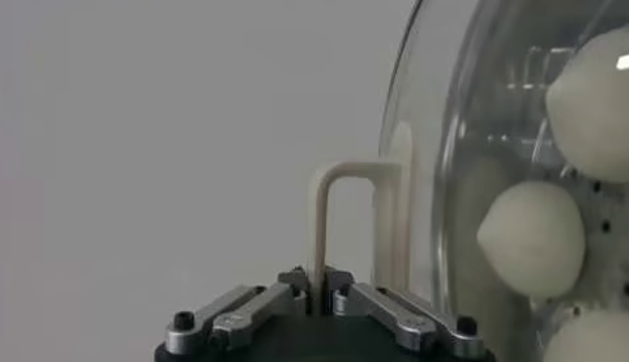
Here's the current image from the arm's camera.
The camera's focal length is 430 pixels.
How do the surface at x=185, y=201 and the surface at x=561, y=276 compare, which is closer to the camera?
surface at x=561, y=276
How do the surface at x=95, y=4 and the surface at x=559, y=221 compare, which is closer to the camera?
surface at x=559, y=221
Along the viewing direction, how far away is the surface at x=78, y=184 in cm?
53.4
How far is the surface at x=18, y=116 from where the picture was taken in cm?
52.6
Where along the depth axis is the surface at x=286, y=88, counting from the camera in cm?
53.8
What's the spatial distance between the surface at x=18, y=116 and the surface at x=185, y=201 in cm?
23.8
